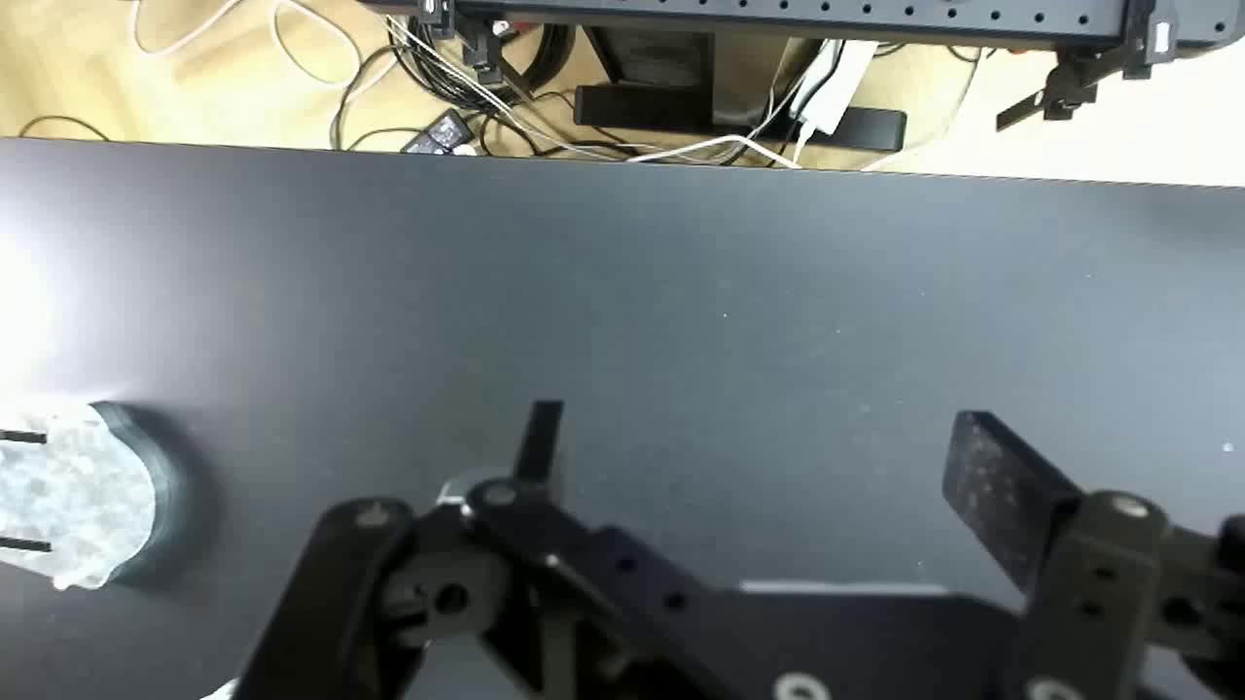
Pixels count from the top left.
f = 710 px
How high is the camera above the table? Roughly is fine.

0.63 m

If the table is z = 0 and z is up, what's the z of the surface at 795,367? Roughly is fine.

0.00 m

